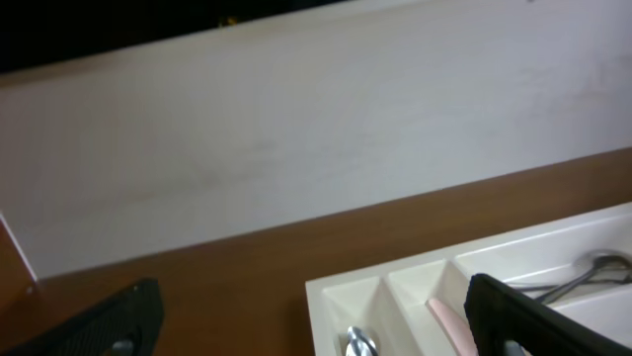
How far does the spoon located at (608,261) sit from the gripper fingertips?
1. 44.4 cm
2. 24.8 cm
1
